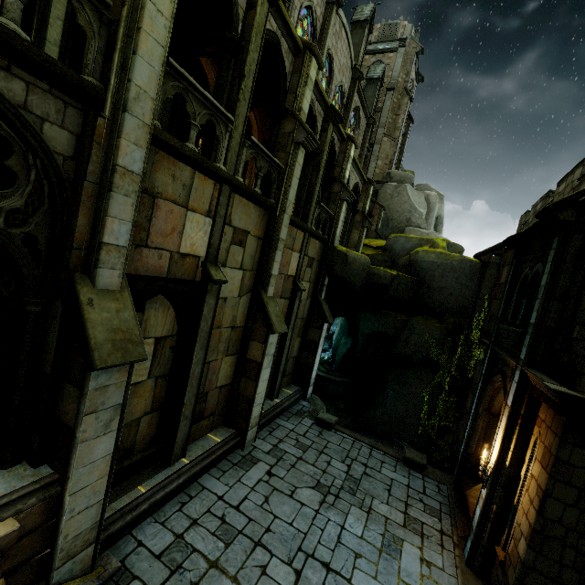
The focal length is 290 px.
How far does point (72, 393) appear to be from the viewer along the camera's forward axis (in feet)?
16.1

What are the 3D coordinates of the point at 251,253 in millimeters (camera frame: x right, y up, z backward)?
(-1382, 1320, -9938)

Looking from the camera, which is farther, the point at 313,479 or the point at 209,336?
the point at 313,479

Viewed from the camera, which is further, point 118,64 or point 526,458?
point 526,458

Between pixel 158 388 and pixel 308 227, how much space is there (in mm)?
8811

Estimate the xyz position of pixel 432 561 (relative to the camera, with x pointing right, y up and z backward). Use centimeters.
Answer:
(371, -712, -774)

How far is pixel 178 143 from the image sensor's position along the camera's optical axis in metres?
6.25

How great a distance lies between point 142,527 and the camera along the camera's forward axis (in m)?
6.87

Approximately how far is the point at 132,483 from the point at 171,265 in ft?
18.1

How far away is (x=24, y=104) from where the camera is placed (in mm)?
4105

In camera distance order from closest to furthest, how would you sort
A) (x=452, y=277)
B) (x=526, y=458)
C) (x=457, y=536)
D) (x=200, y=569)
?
(x=200, y=569) → (x=526, y=458) → (x=457, y=536) → (x=452, y=277)

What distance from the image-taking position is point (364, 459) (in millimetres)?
11688

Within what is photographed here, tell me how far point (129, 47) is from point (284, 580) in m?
10.7

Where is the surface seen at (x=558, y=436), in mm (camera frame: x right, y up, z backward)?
(5380, -2907, -5906)

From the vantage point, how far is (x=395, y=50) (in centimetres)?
2942

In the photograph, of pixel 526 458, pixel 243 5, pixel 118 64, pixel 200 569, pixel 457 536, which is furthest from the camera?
pixel 457 536

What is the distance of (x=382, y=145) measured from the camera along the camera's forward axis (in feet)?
97.3

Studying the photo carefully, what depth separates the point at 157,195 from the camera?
6.27m

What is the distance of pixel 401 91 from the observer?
29.9 m

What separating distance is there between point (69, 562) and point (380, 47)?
41.2 metres

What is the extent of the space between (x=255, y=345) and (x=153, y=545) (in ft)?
18.7

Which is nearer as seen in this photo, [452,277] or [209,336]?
[209,336]

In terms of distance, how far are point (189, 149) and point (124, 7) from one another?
2.34 meters
